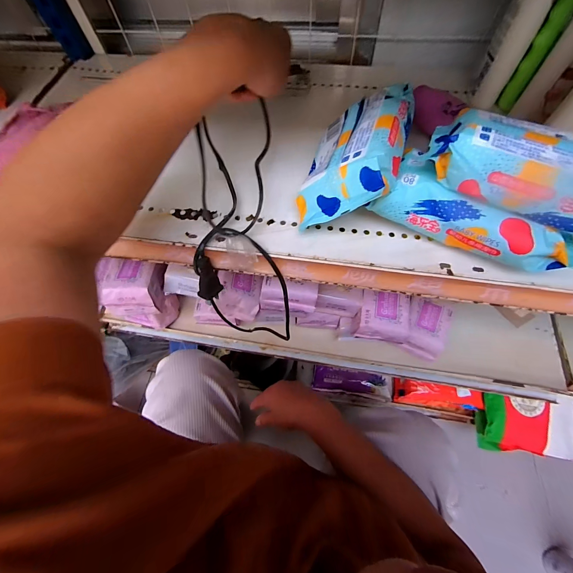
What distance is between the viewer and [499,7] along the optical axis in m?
0.35

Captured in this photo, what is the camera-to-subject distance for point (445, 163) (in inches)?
9.09

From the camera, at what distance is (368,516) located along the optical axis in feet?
0.91

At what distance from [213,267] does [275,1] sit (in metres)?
0.44

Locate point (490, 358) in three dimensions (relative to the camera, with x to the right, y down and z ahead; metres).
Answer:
(0.372, 0.131, 0.513)

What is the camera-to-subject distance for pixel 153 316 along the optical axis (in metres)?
0.53

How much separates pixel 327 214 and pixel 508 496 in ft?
3.23

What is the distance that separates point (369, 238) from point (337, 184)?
0.239 feet

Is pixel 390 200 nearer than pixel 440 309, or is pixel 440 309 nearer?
pixel 390 200

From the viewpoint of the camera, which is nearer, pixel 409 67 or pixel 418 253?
pixel 418 253

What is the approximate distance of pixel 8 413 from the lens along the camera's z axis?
117 mm

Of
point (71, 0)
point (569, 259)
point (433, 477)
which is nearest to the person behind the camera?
point (569, 259)

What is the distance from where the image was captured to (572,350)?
52.4 cm

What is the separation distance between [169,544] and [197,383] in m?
0.37

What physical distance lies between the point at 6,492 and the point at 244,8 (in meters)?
0.58

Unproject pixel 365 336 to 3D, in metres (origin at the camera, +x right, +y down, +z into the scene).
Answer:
(0.126, 0.080, 0.447)

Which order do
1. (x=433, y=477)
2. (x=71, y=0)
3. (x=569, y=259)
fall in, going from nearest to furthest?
(x=569, y=259), (x=433, y=477), (x=71, y=0)

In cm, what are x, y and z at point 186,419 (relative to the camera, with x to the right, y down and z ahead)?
(-16.5, 22.0, 46.6)

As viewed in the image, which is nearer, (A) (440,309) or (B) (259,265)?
(B) (259,265)

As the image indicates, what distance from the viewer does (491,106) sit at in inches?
14.39

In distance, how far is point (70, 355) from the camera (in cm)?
15.0

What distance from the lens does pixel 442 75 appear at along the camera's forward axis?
42.2 centimetres

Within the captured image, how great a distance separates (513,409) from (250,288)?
0.72 metres
